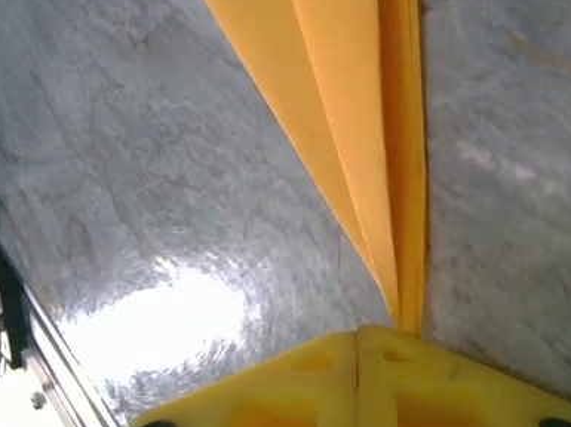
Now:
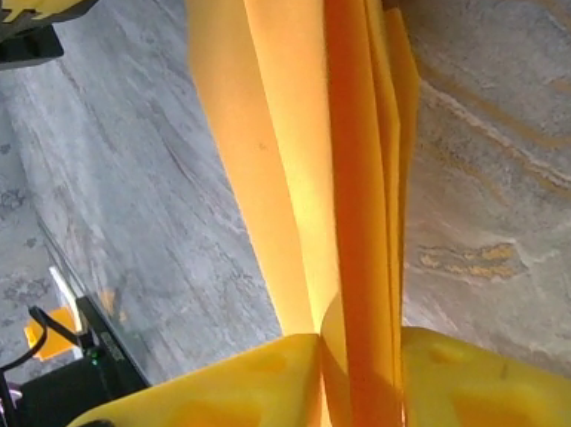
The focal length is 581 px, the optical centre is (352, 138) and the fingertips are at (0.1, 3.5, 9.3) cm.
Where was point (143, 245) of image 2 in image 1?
[4, 75]
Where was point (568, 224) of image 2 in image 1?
out of view
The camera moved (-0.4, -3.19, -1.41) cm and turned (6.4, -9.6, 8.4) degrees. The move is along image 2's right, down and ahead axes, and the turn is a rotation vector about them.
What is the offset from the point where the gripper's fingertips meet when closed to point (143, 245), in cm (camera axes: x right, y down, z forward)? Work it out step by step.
Same point in image 1: (4, 75)
Lens distortion: small
Without the rotation = (4, 75) rotated by (-6.4, 9.6, -8.4) degrees = (125, 183)
Shift in y = 183 - 245 = -62 px
Pixels from centre = 183 - 138 = 45 px
Depth = (focal length * move down - pixels from centre * move ahead) / shift = (581 * (-3.19) - 45 * (-1.41)) / (-62) = (-1853.39 - (-63.45)) / (-62) = -1789.94 / (-62) = 28.9 cm
Right of the camera = (x - centre x) * depth / focal length = (143 - 352) * 28.9 / 581 = -10.4 cm
Down from the camera = (y - centre y) * depth / focal length = (245 - 138) * 28.9 / 581 = 5.3 cm
Offset = (right, down, depth) - fingertips = (-10.4, 5.3, 28.9) - (0.1, 3.5, 9.3) = (-10.5, 1.8, 19.6) cm
Would closing now pinch that exact spot? no
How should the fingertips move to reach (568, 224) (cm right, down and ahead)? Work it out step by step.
Same point in image 1: out of view, so can't triangulate
Depth ≈ 7.9 cm
Right of the camera = (x - centre x) * depth / focal length = (568 - 352) * 7.9 / 581 = 2.9 cm
Down from the camera = (y - centre y) * depth / focal length = (224 - 138) * 7.9 / 581 = 1.2 cm
Offset = (right, down, depth) - fingertips = (2.9, 1.2, 7.9) - (0.1, 3.5, 9.3) = (2.8, -2.3, -1.4) cm
Would closing now pinch that exact spot? no
